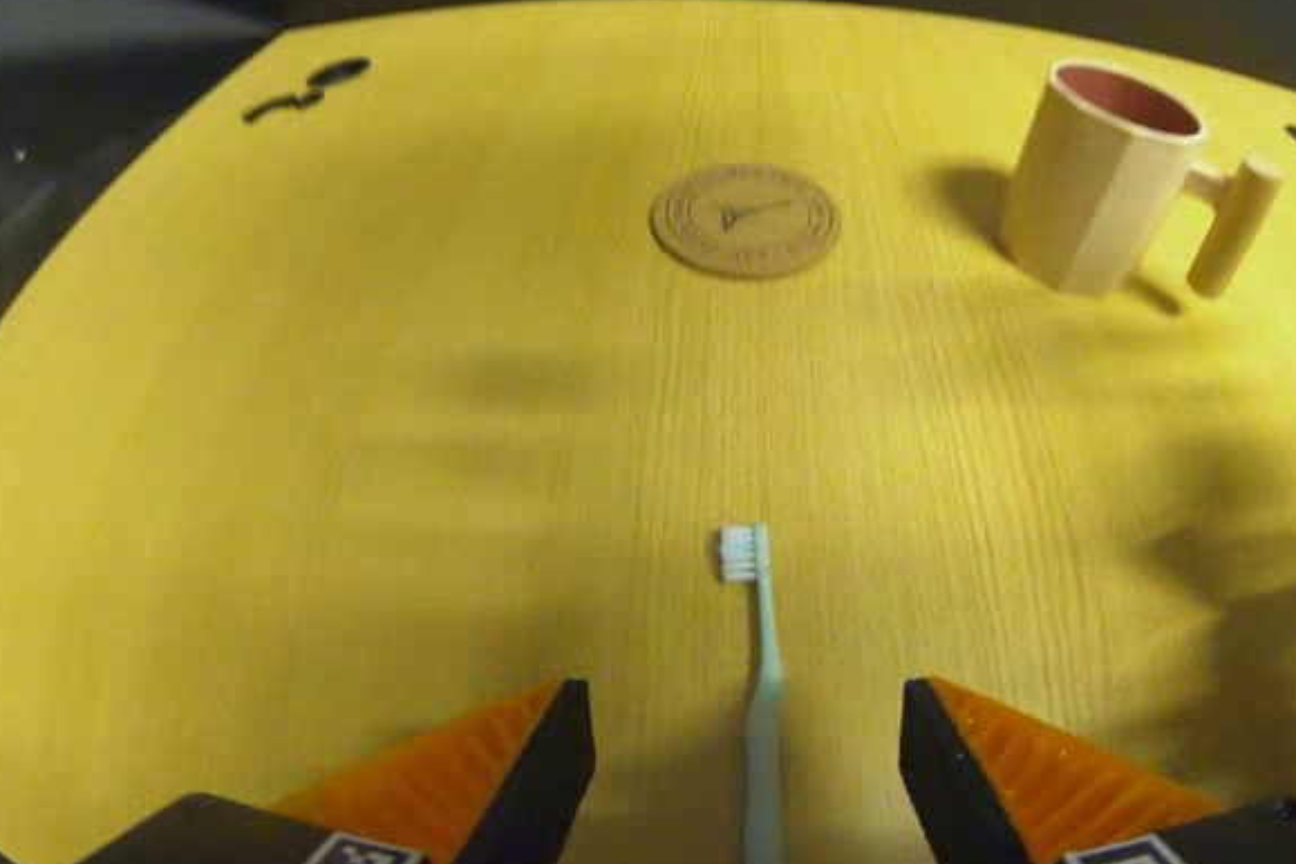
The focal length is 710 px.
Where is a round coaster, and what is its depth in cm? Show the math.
Position in the image: (746, 220)
Edges: (650, 222), (838, 222)
Span in the image = 838 - 650 = 188 px
True span: about 9.3 cm
Depth = focal length * true span / span in the image = 710 * 9.3 / 188 = 35.1 cm
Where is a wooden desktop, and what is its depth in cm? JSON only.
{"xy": [330, 451], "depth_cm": 23.9}
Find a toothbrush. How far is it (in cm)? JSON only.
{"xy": [762, 764], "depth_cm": 17.5}
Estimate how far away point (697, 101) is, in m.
0.433
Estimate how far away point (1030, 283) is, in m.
0.328
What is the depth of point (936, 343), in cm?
29.7
